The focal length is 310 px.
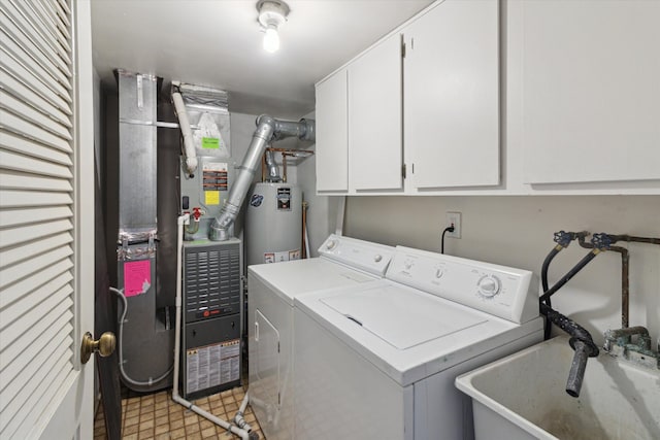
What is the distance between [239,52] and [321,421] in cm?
188

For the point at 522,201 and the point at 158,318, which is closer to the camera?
the point at 522,201

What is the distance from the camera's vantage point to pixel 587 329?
3.76ft

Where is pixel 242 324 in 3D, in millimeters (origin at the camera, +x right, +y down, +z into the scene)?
(-724, 865, 2609)

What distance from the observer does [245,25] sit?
1.50 metres

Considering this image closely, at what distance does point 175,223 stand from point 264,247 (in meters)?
0.68

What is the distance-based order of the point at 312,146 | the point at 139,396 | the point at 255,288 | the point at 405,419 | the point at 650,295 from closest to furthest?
the point at 405,419 → the point at 650,295 → the point at 255,288 → the point at 139,396 → the point at 312,146

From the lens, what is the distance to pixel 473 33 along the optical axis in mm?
1139

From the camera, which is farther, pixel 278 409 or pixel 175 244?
pixel 175 244

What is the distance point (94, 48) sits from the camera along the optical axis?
69.3 inches

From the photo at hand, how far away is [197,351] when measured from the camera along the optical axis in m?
2.22

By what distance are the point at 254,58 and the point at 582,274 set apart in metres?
1.92

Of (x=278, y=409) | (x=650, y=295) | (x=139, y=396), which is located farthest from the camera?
(x=139, y=396)

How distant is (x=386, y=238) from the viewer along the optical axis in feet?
6.88

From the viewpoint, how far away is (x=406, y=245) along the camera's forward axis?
1932 millimetres

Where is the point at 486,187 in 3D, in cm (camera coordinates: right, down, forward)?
(57, -12, 115)

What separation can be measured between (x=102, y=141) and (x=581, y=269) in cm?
296

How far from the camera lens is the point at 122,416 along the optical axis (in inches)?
78.4

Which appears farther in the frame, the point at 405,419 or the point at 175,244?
the point at 175,244

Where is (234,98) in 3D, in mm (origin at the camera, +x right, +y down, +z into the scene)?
(-780, -995, 2568)

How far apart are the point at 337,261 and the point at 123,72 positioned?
73.0 inches

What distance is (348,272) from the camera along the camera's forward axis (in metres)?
1.83

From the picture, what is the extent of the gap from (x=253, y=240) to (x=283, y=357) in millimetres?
1282
